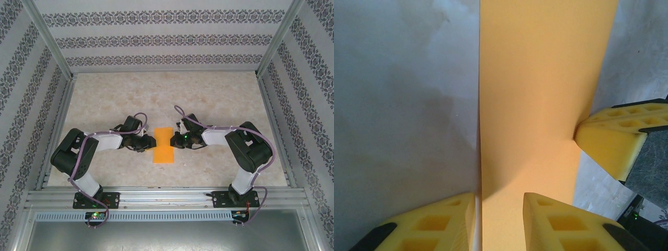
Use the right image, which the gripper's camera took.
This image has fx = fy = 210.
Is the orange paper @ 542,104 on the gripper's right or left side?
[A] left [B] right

B

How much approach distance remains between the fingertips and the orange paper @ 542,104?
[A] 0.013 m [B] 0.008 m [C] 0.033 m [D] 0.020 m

C

